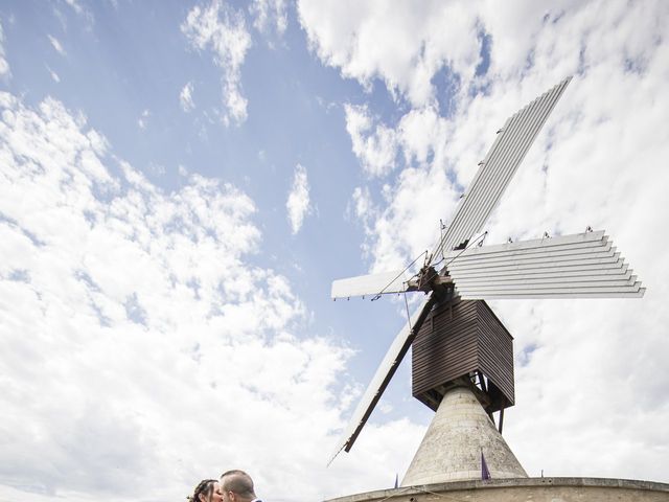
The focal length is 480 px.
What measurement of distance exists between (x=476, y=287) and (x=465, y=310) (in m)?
1.93

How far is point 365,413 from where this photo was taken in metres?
16.6

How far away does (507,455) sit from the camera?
12930 mm

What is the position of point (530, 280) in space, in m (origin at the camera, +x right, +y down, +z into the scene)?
(5.17, 0.79, 12.76)

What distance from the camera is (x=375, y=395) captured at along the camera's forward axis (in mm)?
16781

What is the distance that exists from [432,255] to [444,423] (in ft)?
19.9

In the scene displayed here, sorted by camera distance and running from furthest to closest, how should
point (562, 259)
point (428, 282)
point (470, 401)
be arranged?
point (428, 282), point (470, 401), point (562, 259)

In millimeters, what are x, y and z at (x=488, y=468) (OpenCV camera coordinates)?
(3921, 5516, 12297)

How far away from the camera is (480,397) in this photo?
15539 mm

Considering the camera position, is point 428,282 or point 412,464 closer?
point 412,464

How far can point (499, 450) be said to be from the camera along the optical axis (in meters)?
13.0

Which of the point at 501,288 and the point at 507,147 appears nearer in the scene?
the point at 501,288

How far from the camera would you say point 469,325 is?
15.6 m

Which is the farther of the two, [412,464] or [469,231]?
[469,231]

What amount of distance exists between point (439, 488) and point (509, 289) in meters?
5.50

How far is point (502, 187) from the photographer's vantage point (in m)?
16.9

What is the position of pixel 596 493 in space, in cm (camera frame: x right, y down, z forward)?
(531, 491, 980)

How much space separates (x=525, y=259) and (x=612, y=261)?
2.40m

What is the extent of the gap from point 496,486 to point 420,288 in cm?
792

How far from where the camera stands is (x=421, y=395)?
16.5 metres

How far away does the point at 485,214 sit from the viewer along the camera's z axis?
16938mm

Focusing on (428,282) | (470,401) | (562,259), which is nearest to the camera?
(562,259)

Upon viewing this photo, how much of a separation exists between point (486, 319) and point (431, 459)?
523cm
